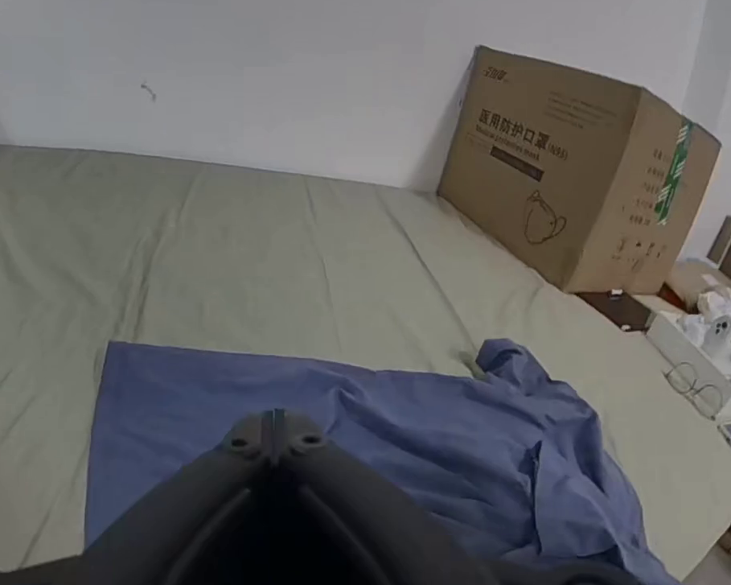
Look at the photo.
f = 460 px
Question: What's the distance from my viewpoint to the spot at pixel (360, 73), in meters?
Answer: 1.155 meters

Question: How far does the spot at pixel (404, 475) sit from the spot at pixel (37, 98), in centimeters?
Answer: 110.4 centimeters

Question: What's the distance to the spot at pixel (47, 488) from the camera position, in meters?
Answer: 0.293 meters

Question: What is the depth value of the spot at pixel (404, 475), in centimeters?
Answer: 44.7 centimeters

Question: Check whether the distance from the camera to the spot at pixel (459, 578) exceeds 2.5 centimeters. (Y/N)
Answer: Y

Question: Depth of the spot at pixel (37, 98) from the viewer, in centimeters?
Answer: 82.4 centimeters

